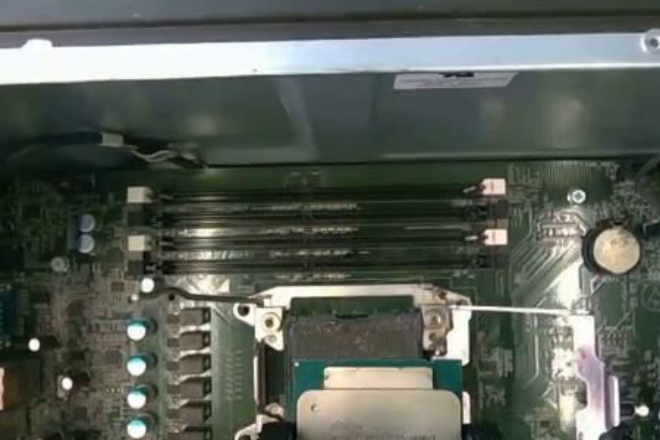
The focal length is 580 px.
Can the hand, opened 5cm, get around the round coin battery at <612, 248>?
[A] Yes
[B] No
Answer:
[A] Yes
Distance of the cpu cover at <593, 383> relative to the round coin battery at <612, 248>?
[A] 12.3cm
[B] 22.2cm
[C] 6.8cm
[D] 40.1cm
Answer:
[C] 6.8cm
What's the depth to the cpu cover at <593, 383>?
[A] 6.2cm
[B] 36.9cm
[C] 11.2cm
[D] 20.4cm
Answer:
[D] 20.4cm
